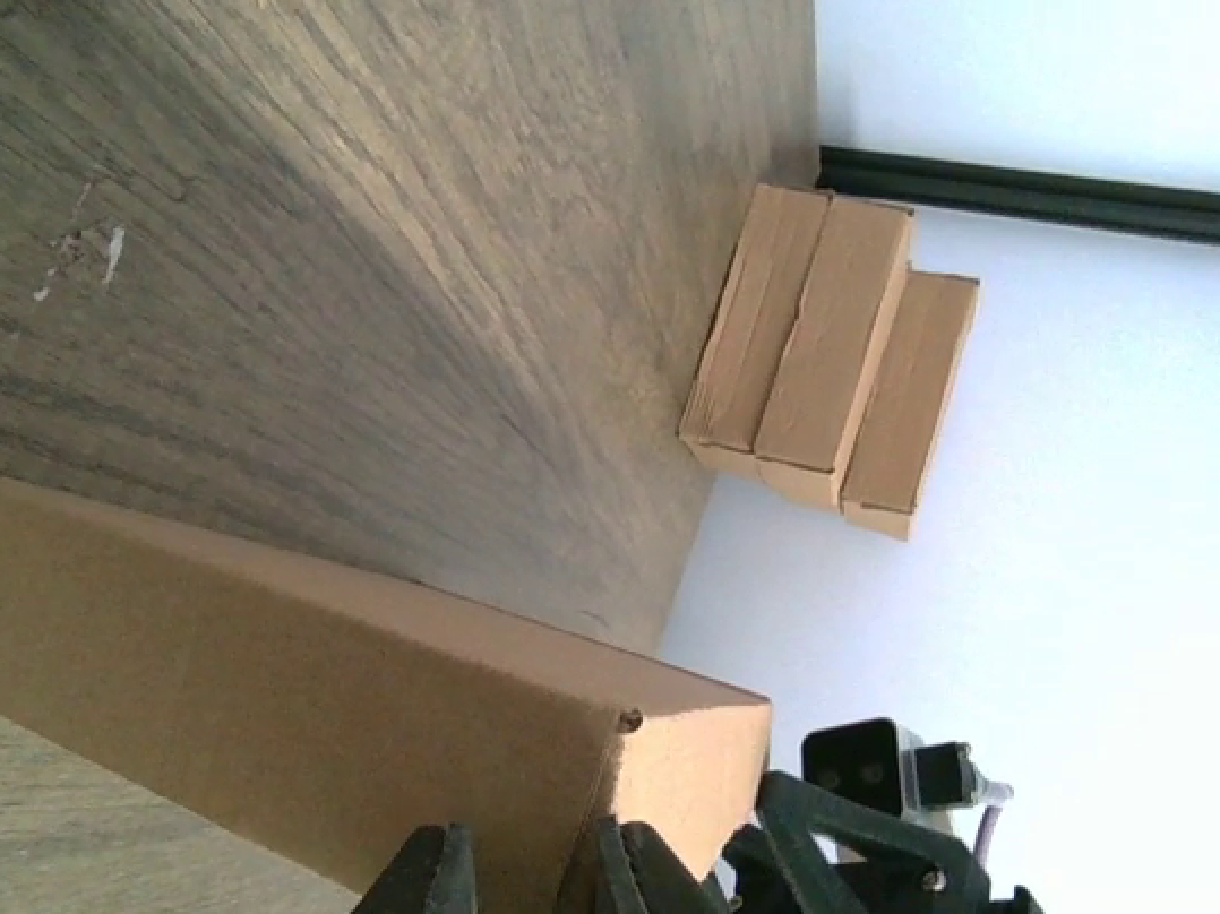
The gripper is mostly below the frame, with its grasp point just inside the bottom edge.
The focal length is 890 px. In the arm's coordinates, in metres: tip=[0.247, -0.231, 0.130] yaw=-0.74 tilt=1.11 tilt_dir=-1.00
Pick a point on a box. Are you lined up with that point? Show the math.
Box: at (247, 679)
Going straight down, the gripper lands at: (336, 784)
Error right in the image ≈ 0.004 m
Error up in the image ≈ 0.006 m
Image right, in the arm's axes = (cos(yaw), sin(yaw)) = (cos(-0.74), sin(-0.74)) = (0.738, -0.674)
Image up, in the arm's axes = (-sin(yaw), cos(yaw)) = (0.674, 0.738)
Move = error right × image right + error up × image up = 0.004 × (0.738, -0.674) + 0.006 × (0.674, 0.738) = (0.007, 0.002) m
Goal = tip + move = (0.247, -0.231) + (0.007, 0.002) = (0.254, -0.229) m
Distance to move = √(0.007² + 0.002²) = 0.007 m
Lined up (within 0.02 m)? 0.007 < 0.02, so yes
